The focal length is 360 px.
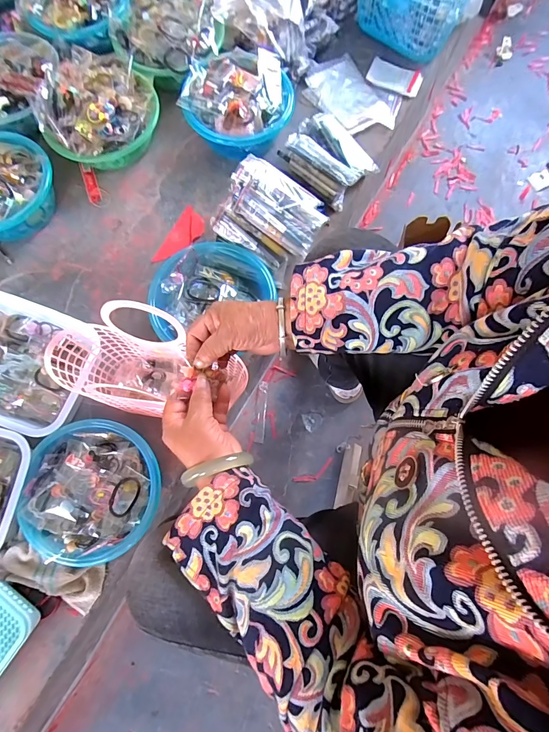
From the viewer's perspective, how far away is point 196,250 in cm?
68.6

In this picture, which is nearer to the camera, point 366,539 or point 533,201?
point 366,539

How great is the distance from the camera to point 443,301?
0.348m

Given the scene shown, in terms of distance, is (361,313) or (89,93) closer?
(361,313)

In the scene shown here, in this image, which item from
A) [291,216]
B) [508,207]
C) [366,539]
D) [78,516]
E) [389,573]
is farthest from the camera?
[508,207]

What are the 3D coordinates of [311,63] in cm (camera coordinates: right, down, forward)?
(8.7, -68.6, 91.0)

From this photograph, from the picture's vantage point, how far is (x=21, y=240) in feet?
2.561

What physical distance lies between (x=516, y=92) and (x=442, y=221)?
73.0cm

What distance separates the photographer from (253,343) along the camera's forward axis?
0.388 meters

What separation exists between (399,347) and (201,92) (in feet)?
2.417

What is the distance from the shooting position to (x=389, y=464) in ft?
0.873

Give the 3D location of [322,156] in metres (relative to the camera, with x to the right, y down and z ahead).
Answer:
(0.098, -0.414, 0.776)

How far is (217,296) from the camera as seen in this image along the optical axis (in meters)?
0.681

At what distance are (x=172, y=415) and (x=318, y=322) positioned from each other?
18.2cm

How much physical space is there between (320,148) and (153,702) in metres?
1.180

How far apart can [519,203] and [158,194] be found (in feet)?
3.139

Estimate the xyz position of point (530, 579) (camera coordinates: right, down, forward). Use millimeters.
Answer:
(97, 81, 125)

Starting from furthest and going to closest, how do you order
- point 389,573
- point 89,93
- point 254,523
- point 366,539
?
point 89,93 > point 254,523 > point 366,539 > point 389,573

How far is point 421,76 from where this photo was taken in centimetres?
93.3

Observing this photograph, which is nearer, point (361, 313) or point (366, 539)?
point (366, 539)

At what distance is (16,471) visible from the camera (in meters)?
0.566

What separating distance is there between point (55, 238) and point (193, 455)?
27.09 inches

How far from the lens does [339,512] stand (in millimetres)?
444
